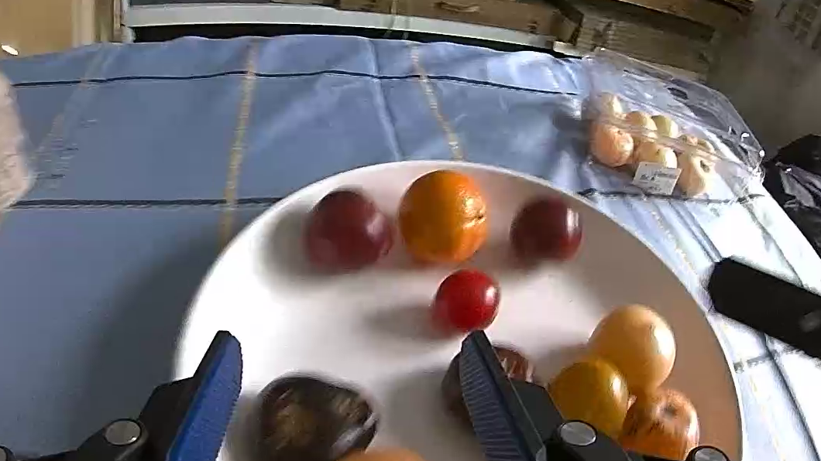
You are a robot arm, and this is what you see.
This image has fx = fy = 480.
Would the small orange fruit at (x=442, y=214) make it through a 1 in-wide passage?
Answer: nope
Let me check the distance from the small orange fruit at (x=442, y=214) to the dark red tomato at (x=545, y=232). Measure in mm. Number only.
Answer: 57
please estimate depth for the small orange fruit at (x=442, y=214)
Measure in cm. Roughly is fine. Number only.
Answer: 22
